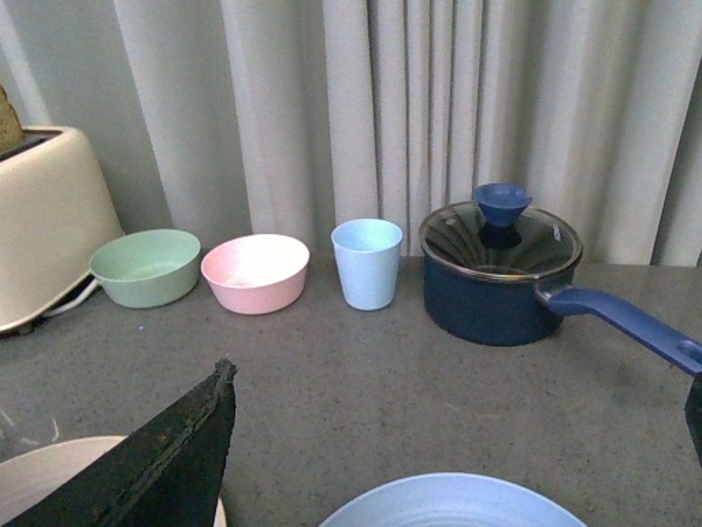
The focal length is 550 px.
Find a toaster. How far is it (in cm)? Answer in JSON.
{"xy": [45, 214], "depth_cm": 57.0}
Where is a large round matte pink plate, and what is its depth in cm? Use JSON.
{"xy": [8, 487], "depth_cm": 37.3}
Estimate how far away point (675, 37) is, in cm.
55.4
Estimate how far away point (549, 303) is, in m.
0.504
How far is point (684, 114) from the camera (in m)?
0.591
